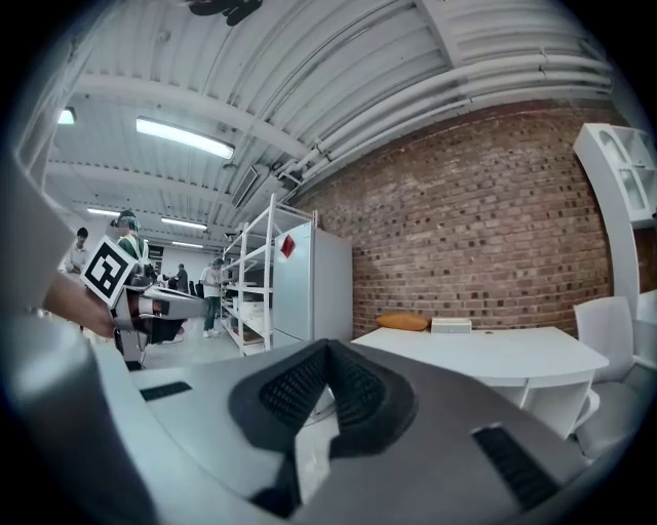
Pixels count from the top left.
Which is closest to the camera between the spot at pixel [231, 341] and the spot at pixel [418, 205]? Return JSON.
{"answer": "spot at pixel [418, 205]"}
Which is farther from the spot the photo was taken from, the spot at pixel [303, 306] or the spot at pixel [269, 166]? Return JSON.
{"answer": "spot at pixel [269, 166]"}
Checking: how far is the spot at pixel [450, 272] from my camera right now (cm)? Return JSON.
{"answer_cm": 95.3}
Length of the straight line joining the spot at pixel [231, 341] and the spot at pixel [450, 272] (cm)? Return JSON.
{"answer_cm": 333.9}
Give the depth of the spot at pixel [285, 301] relative to the camera. In cm, please. Return JSON.
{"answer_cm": 119.5}
The spot at pixel [435, 254]: more than 80 cm from the lens or not? Return JSON.
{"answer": true}
How far is the spot at pixel [303, 306] away from the spot at pixel [285, 301] (cm)? Return JSON.
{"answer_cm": 22.2}
